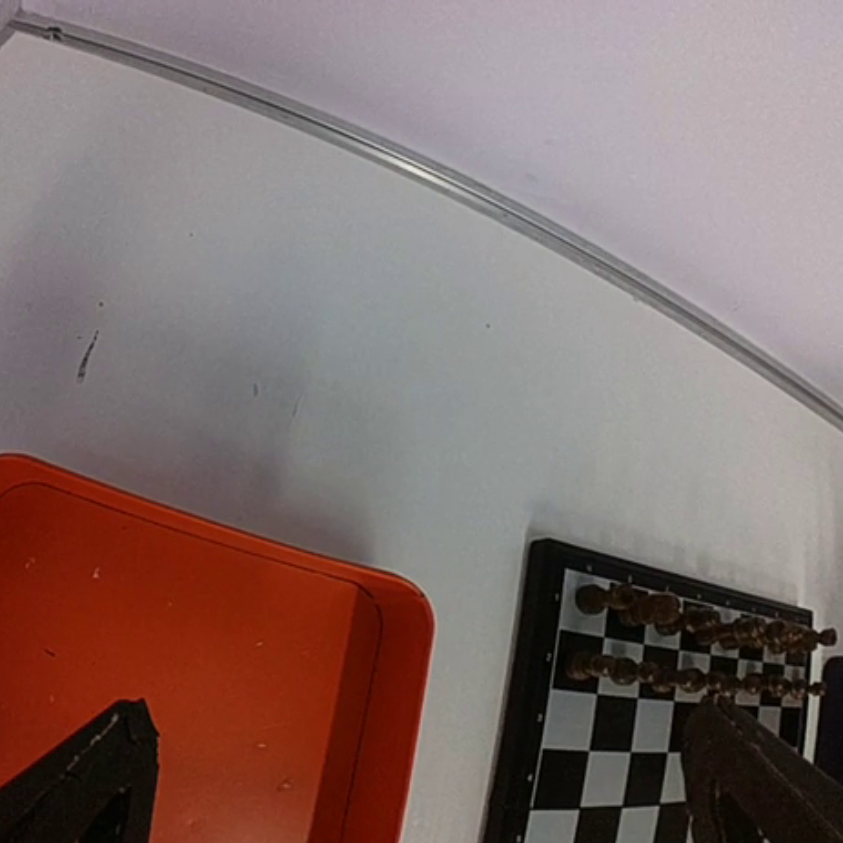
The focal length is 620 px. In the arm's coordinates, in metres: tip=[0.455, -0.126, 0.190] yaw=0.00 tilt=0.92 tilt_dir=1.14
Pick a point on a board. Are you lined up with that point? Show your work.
Board: pixel (587, 783)
Spot straight below the gripper: (223, 683)
Gap right in the picture ≈ 0.185 m
Gap up in the picture ≈ -0.059 m
Picture right, in the arm's axes = (cos(yaw), sin(yaw)) = (cos(0.00), sin(0.00)) = (1.000, 0.000)
Picture up, in the arm's axes = (-sin(yaw), cos(yaw)) = (0.000, 1.000)
Move = gap right × picture right + gap up × picture up = 0.185 × (1.000, 0.000) + (-0.059) × (0.000, 1.000) = (0.185, -0.059) m
New position = tip + move = (0.455, -0.126) + (0.185, -0.059) = (0.640, -0.185) m
Length of the move = √(0.185² + (-0.059)²) = 0.194 m
Lined up (within 0.02 m)? 0.194 ≥ 0.02, so no
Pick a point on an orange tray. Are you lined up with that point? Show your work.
Orange tray: pixel (77, 596)
Spot straight below the gripper: (223, 683)
Gap right in the picture ≈ -0.065 m
Gap up in the picture ≈ 0.030 m
Picture right, in the arm's axes = (cos(yaw), sin(yaw)) = (cos(0.00), sin(0.00)) = (1.000, 0.000)
Picture up, in the arm's axes = (-sin(yaw), cos(yaw)) = (0.000, 1.000)
Move = gap right × picture right + gap up × picture up = -0.065 × (1.000, 0.000) + 0.030 × (0.000, 1.000) = (-0.065, 0.030) m
New position = tip + move = (0.455, -0.126) + (-0.065, 0.030) = (0.390, -0.096) m
Length of the move = √((-0.065)² + 0.030²) = 0.072 m
Lined up (within 0.02 m)? 0.072 ≥ 0.02, so no
